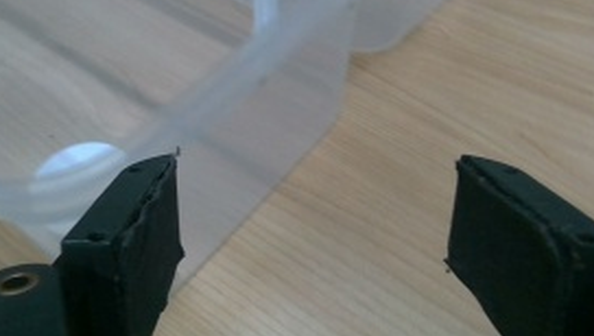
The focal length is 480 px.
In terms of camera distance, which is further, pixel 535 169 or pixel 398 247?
pixel 535 169

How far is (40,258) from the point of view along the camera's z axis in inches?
8.41

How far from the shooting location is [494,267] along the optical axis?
0.287 ft

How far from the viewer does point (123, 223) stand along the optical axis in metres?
0.072

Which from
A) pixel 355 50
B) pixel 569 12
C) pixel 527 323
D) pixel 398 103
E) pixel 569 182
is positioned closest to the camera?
pixel 527 323

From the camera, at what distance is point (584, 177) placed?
0.832ft

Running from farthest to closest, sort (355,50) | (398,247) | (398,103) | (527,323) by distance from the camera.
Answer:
(355,50)
(398,103)
(398,247)
(527,323)

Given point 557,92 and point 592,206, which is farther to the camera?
point 557,92

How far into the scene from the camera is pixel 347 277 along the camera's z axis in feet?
0.704

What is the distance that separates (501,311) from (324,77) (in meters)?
0.186

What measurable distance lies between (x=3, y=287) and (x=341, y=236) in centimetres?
17.5

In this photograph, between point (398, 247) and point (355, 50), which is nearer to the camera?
point (398, 247)

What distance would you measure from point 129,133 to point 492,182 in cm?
21.4

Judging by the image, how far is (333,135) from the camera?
0.265m

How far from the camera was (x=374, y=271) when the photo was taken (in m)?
0.217

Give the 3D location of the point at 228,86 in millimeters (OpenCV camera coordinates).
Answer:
(-22, -26, 148)

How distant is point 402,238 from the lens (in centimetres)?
22.8

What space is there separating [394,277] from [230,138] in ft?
0.331

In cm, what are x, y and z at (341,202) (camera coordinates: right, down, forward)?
(2.2, 1.7, 23.8)

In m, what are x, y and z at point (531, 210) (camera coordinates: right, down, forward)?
(0.038, 0.007, 0.080)

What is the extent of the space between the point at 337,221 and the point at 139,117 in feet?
0.419

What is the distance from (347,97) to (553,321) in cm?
22.0

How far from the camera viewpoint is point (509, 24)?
0.330 metres
